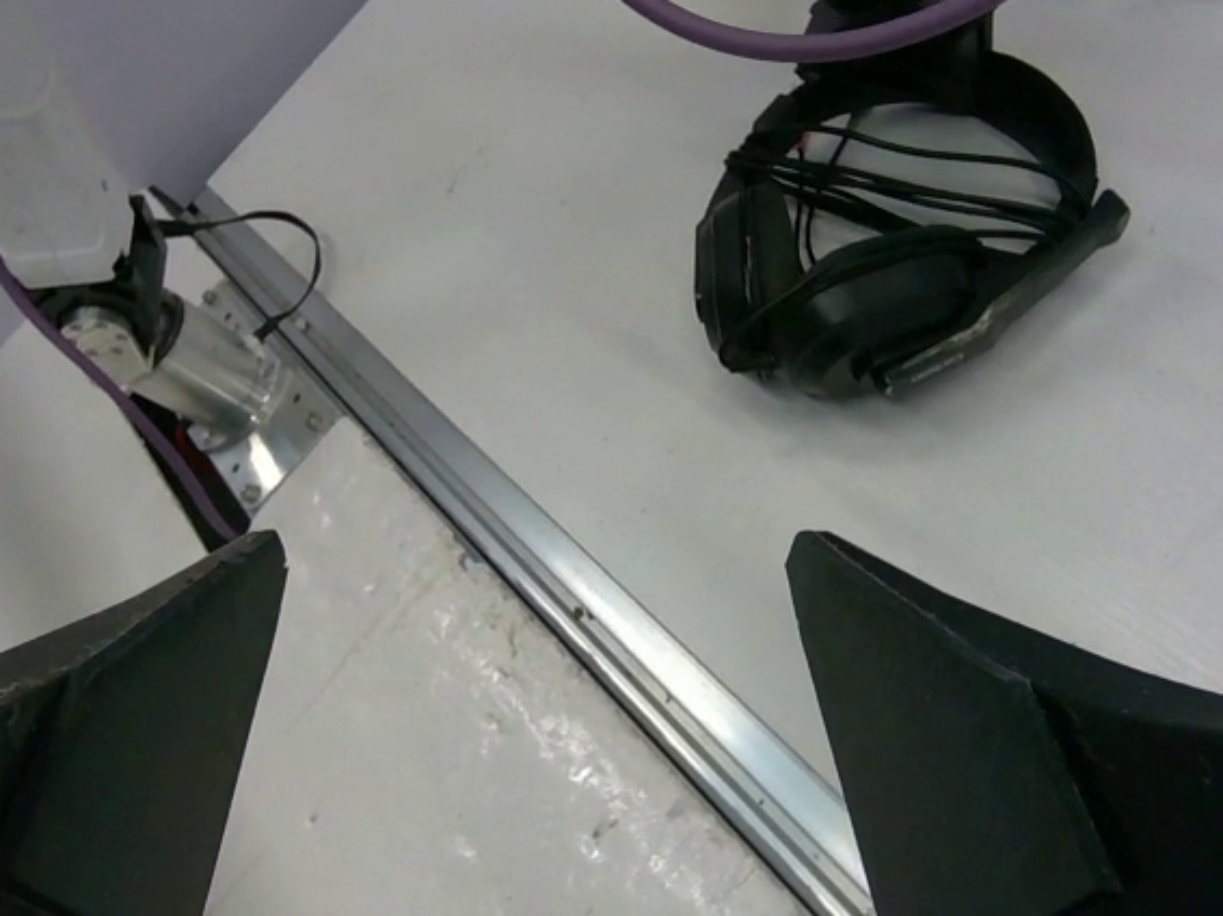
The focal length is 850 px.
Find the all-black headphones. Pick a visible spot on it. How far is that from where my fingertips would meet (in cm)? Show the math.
Where the fingertips would meet: at (530, 537), depth ~ 14.9 cm
All-black headphones: at (899, 305), depth ~ 33.1 cm
Forward = object depth - fingertip depth = 33.1 - 14.9 = 18.2 cm
Right of the fingertips ~ 14.2 cm
Down from the fingertips ~ -6.2 cm
Straight-line distance = sqrt(forward**2 + right**2 + down**2) = sqrt(18.2**2 + 14.2**2 + (-6.2)**2) = 23.9 cm
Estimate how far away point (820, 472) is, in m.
0.38
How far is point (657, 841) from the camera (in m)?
0.34
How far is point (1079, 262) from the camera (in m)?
0.34
